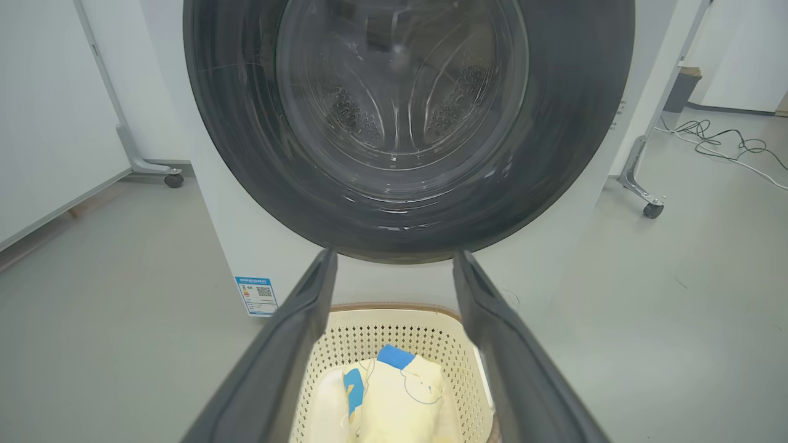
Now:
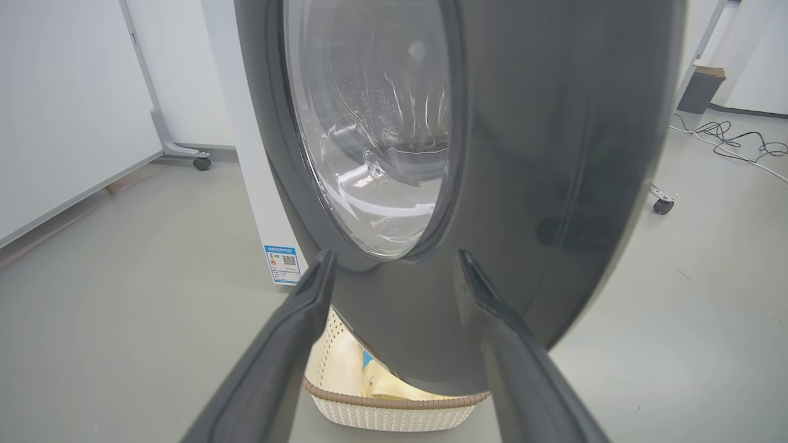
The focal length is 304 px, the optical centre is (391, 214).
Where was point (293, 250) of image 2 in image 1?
[267, 280]
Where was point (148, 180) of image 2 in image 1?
[115, 201]
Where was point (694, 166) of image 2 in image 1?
[678, 166]
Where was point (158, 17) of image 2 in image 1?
[120, 27]
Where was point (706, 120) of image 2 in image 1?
[685, 119]
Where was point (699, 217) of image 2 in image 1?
[688, 219]
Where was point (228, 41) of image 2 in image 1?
[177, 55]
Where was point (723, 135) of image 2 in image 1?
[703, 134]
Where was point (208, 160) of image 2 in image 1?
[180, 176]
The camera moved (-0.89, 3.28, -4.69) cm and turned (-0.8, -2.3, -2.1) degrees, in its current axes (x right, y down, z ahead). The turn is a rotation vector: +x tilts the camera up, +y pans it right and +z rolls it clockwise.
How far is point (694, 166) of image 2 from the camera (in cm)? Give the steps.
In image 1: (678, 166)
Lens distortion: too large to triangulate
Estimated depth ≈ 135.9 cm
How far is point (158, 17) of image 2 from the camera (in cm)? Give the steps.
In image 1: (120, 27)
Lens distortion: too large to triangulate
Estimated depth ≈ 96.0 cm
